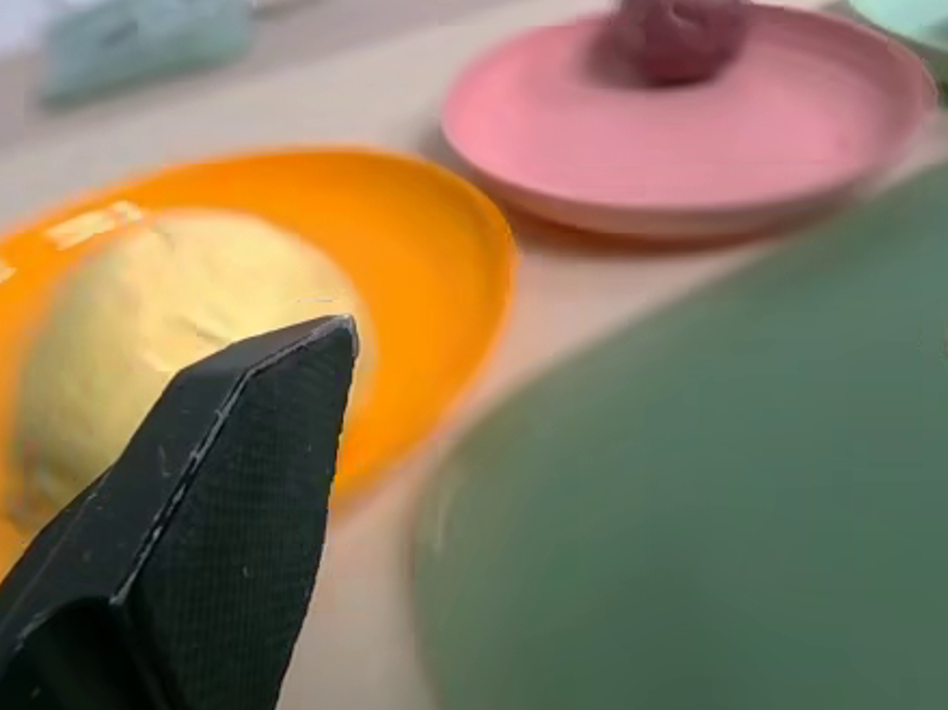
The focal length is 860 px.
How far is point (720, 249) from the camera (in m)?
0.288
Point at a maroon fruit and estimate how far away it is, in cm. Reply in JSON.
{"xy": [679, 24], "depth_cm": 37.1}
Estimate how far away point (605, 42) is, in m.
0.417
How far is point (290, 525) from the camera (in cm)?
7.9
